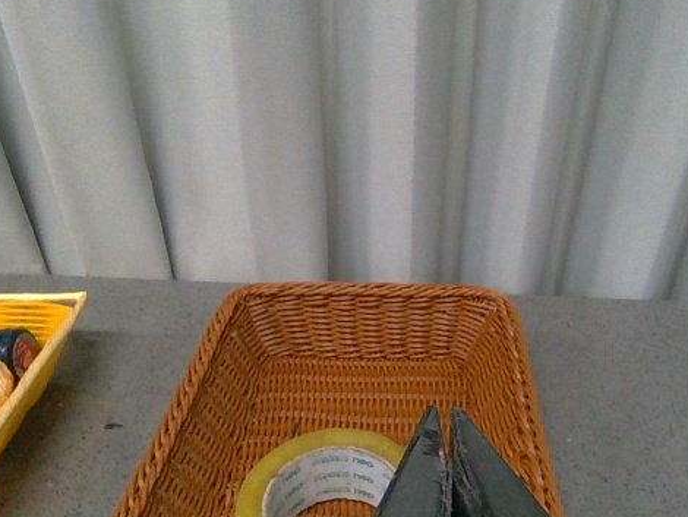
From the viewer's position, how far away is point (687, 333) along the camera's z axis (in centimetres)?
54.7

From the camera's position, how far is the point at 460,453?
0.082 m

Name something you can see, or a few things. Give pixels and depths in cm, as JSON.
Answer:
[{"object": "basket", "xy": [207, 457], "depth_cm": 39.2}, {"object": "tape", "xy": [308, 510], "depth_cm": 37.5}]

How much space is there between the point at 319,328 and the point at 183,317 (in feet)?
0.538

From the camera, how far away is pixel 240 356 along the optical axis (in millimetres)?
479

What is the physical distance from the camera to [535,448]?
345 millimetres

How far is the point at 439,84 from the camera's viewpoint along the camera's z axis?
21.06 inches

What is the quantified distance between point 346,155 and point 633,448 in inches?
14.35

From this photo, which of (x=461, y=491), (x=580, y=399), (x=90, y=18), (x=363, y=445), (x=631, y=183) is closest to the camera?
(x=461, y=491)

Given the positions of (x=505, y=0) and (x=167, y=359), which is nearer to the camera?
(x=505, y=0)

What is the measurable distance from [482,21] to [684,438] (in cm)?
38.7

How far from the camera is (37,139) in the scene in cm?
59.7

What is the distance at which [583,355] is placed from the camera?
0.523m

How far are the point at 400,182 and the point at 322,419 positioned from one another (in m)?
0.242

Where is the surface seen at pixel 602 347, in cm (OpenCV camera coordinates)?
(24.4, 8.4, 53.1)

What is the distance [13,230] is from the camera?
651 millimetres

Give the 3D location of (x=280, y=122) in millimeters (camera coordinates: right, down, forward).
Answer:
(-58, -124, 546)
